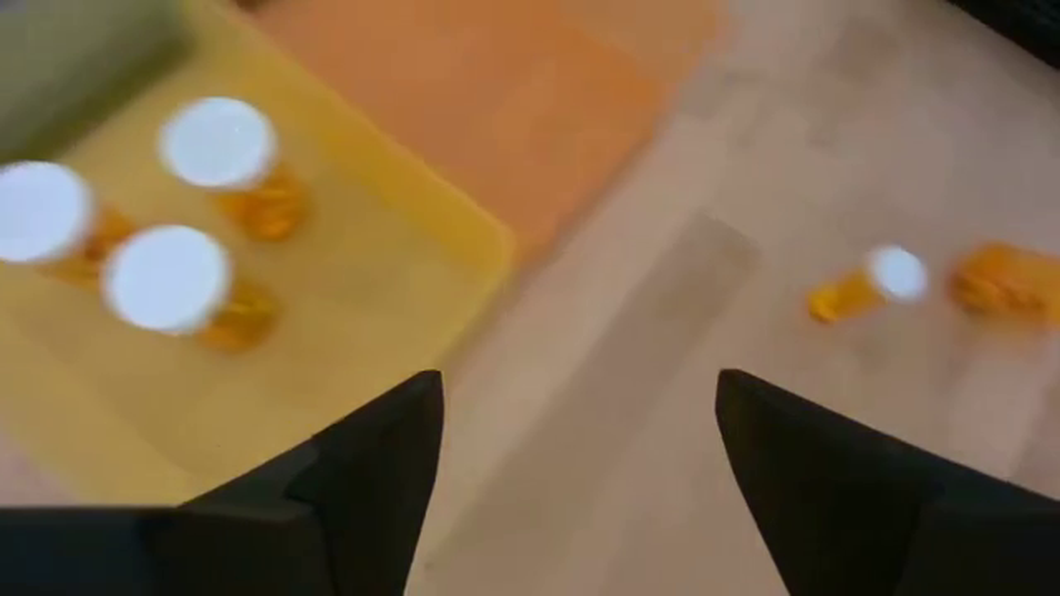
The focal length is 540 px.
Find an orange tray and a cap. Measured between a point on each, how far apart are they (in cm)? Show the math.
Orange tray: at (149, 416), depth ≈ 26.1 cm
Cap: at (168, 272), depth ≈ 21.7 cm
Difference in the image plane ≈ 7.9 cm
Depth difference = 26.1 − 21.7 = 4.4 cm
Distance = √(difference in the image plane² + depth difference²) = √(7.9² + 4.4²) = 9.0 cm
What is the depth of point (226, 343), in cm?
26.3
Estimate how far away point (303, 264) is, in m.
0.293
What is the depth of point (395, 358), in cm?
28.4
